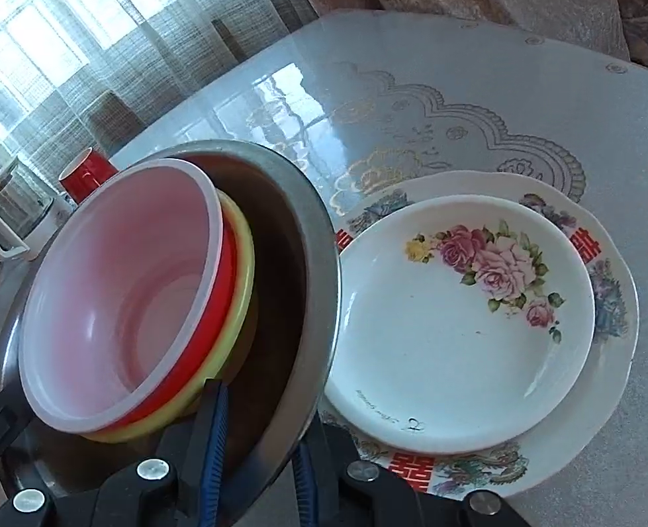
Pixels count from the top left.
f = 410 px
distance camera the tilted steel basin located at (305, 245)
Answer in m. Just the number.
0.124

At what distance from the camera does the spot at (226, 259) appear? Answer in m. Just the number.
0.125

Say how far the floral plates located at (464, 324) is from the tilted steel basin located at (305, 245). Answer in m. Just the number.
0.140

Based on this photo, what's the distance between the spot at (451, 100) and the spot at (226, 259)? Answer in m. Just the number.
0.363

